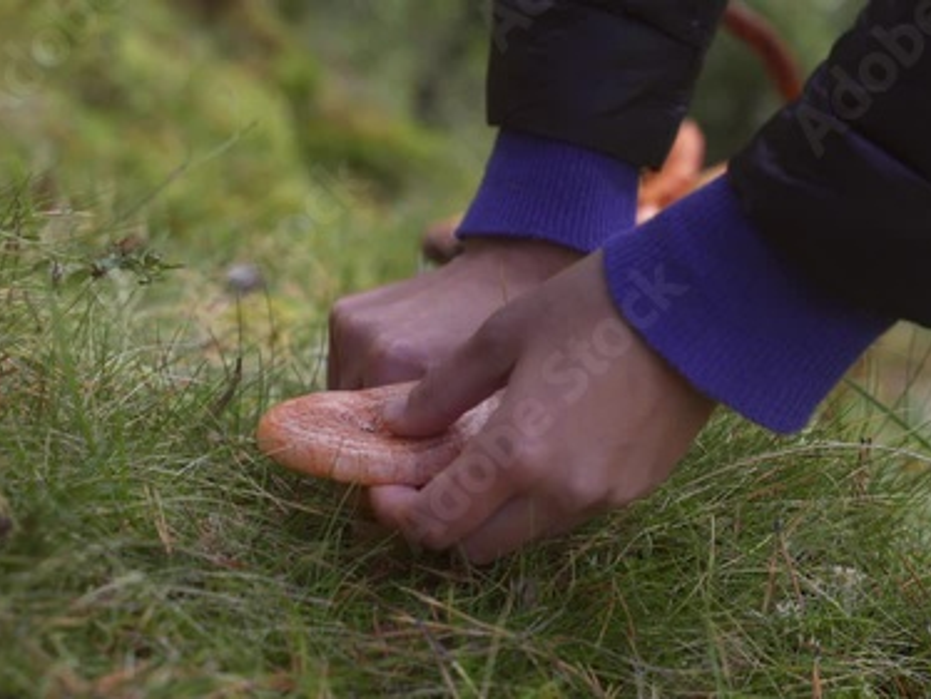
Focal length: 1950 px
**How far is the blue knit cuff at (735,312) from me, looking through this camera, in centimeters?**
68.6 cm from the camera.

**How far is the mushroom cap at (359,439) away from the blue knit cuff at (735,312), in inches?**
I'd say 5.7 in.

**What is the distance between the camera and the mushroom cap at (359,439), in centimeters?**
Somewhere near 71.3 cm.

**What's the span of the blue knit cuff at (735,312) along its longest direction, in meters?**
close to 0.090 m

